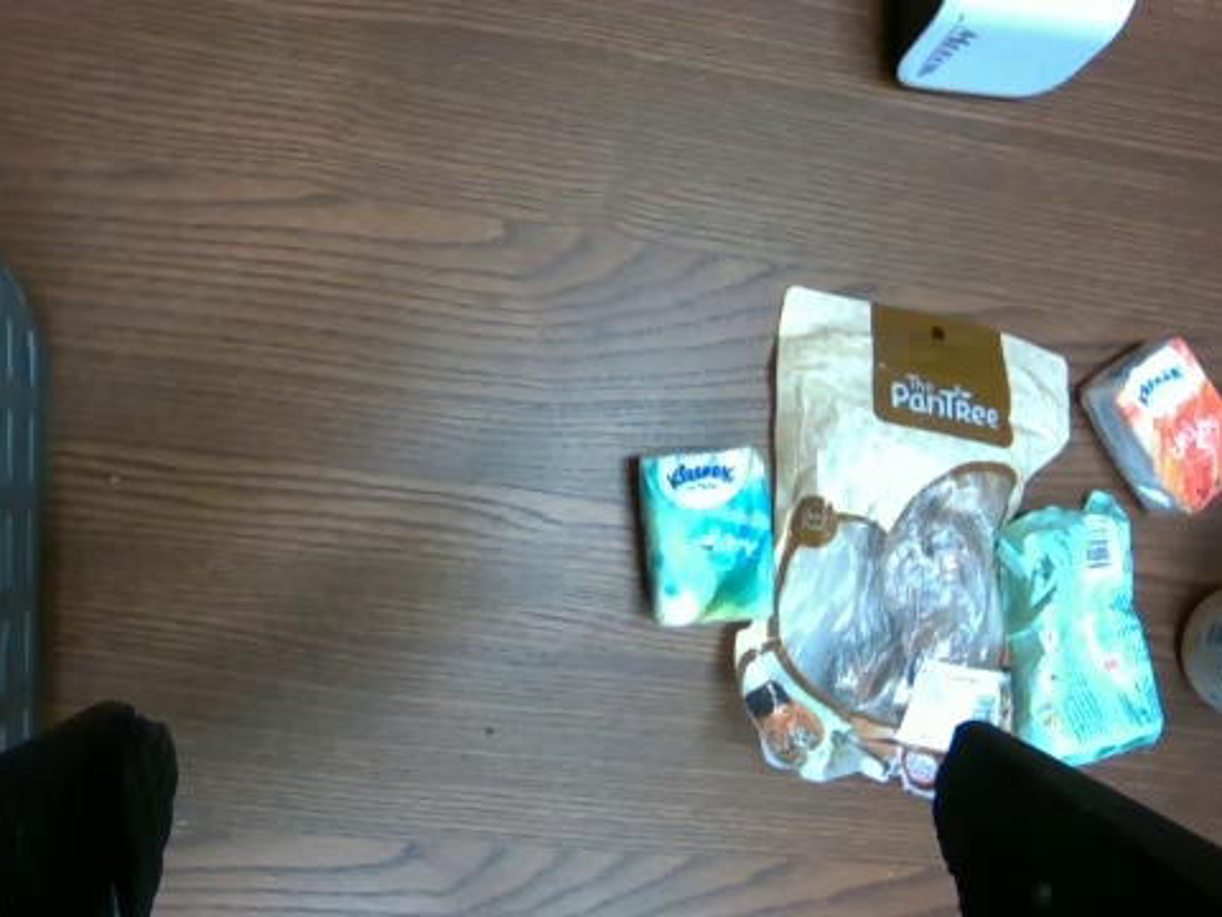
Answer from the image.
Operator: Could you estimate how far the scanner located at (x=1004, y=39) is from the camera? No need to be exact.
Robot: about 0.37 m
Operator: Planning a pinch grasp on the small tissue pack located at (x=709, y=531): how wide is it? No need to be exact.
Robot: about 0.05 m
